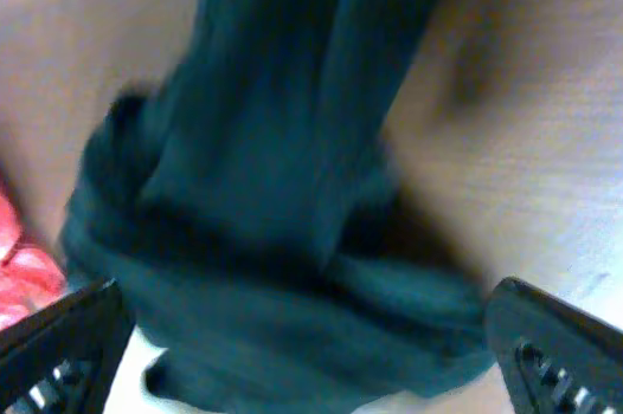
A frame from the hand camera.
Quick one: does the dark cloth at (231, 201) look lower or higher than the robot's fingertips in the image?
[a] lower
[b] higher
[b] higher
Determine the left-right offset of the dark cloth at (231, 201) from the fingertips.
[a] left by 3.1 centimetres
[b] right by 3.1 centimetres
[a] left by 3.1 centimetres
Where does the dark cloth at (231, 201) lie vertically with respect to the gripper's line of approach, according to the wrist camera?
Up by 0.6 centimetres.
